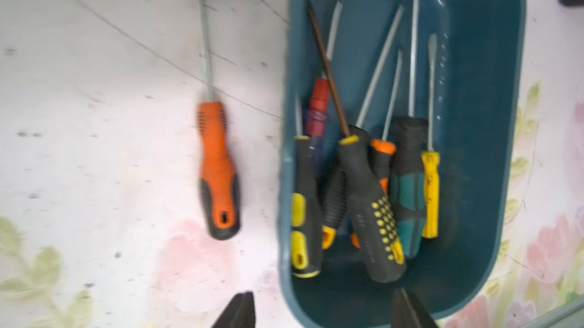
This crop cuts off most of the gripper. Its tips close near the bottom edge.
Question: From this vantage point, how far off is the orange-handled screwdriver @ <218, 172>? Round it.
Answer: Approx. 0.21 metres

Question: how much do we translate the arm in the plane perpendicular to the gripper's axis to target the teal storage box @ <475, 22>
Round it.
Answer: Right by 0.12 metres; up by 0.05 metres

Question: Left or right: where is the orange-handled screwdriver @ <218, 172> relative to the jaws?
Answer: Left

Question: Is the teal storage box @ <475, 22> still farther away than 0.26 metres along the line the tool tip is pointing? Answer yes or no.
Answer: No

